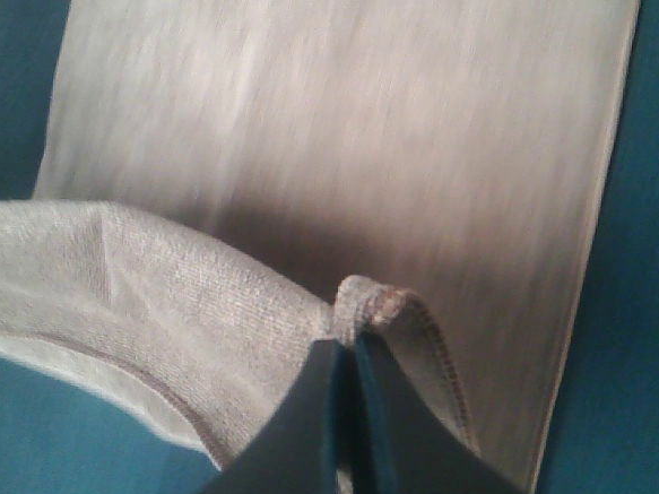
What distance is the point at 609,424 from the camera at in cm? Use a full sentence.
The point at 609,424 lies at roughly 20.8 cm from the camera.

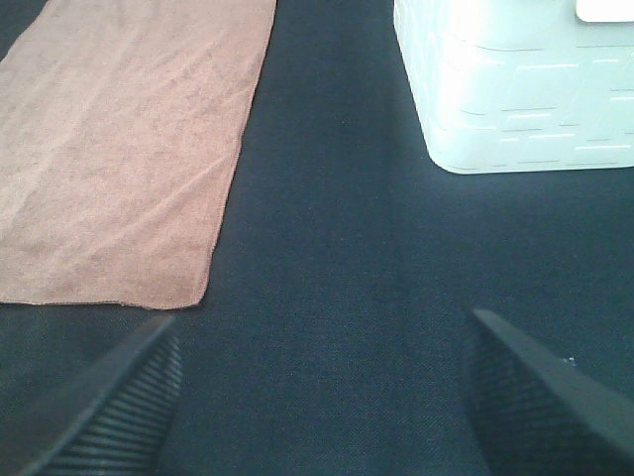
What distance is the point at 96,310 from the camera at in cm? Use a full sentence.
The point at 96,310 lies at roughly 38.1 cm from the camera.

